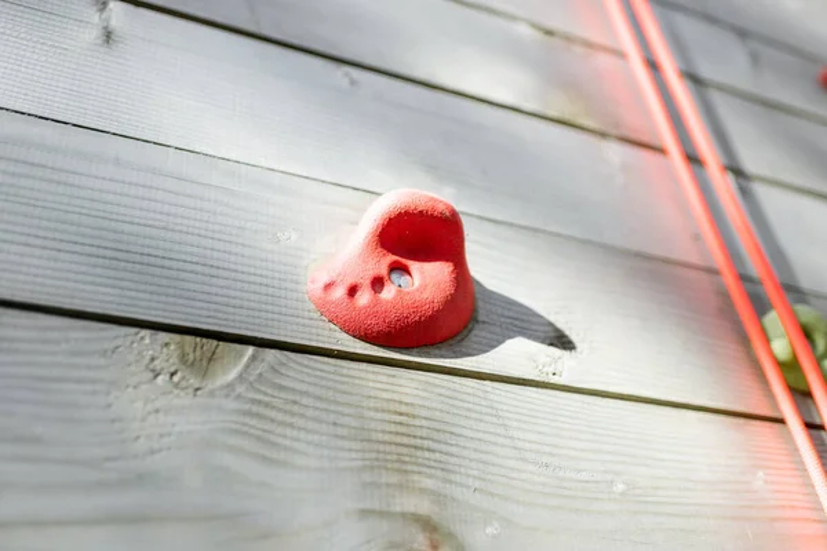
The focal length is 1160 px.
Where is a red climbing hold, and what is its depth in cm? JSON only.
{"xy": [400, 274], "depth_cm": 79.5}
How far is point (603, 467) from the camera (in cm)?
78.4
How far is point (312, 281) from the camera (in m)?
0.777
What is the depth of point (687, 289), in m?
0.935
